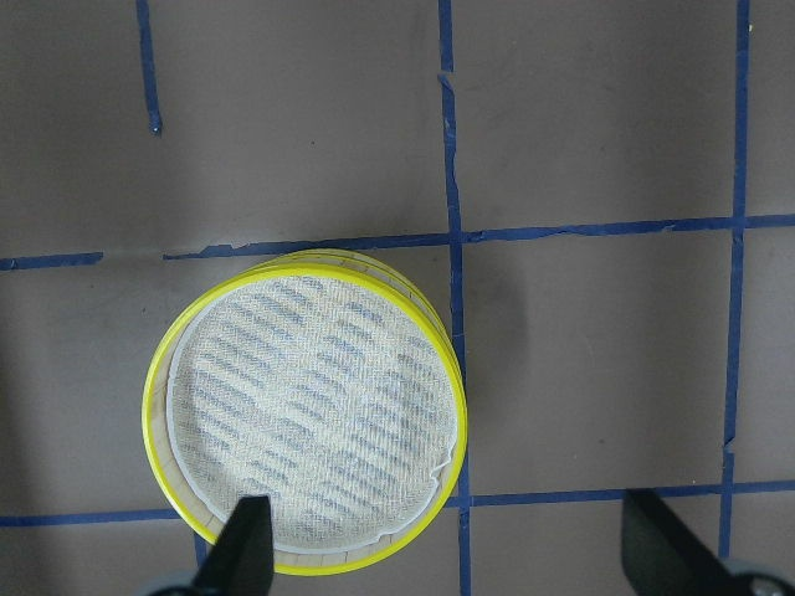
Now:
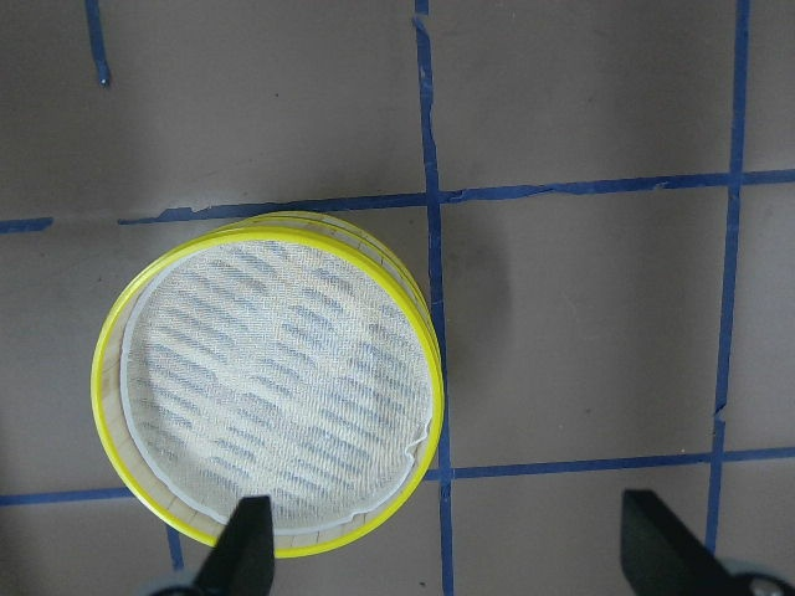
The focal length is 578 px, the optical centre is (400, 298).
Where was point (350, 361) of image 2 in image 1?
[380, 389]
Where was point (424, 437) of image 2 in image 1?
[448, 461]
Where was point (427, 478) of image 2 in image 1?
[448, 505]
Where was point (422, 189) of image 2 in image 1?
[446, 229]
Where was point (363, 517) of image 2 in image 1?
[389, 537]
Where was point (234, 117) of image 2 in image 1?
[273, 163]
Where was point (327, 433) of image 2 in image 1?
[356, 457]
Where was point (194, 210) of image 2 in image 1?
[234, 247]
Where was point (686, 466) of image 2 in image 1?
[697, 496]
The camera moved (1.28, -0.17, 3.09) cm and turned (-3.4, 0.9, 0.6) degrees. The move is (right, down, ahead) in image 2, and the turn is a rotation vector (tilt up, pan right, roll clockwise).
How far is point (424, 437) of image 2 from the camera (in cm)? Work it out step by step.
Match in image 1: (448, 461)
Lens distortion: small
Corrected for the turn = (448, 461) rotated by (3.4, -0.9, -0.6) degrees = (440, 424)
Parallax in x = 440 − 424 = 16 px
Pixels from centre = 440 − 400 = 40 px
Depth = (focal length × move right − pixels from centre × move ahead) ÷ parallax = (578 × 1.28 − 40 × 3.09) ÷ 16 = (739.84 − 123.6) ÷ 16 = 616.24 ÷ 16 = 38.5 cm
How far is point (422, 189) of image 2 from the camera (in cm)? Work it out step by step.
Match in image 1: (446, 229)
Lens distortion: small
Corrected for the turn = (446, 229) rotated by (3.4, -0.9, -0.6) degrees = (436, 194)
Parallax in x = 436 − 422 = 14 px
Pixels from centre = 436 − 400 = 36 px
Depth = (focal length × move right − pixels from centre × move ahead) ÷ parallax = (578 × 1.28 − 36 × 3.09) ÷ 14 = (739.84 − 111.24) ÷ 14 = 628.6 ÷ 14 = 44.9 cm
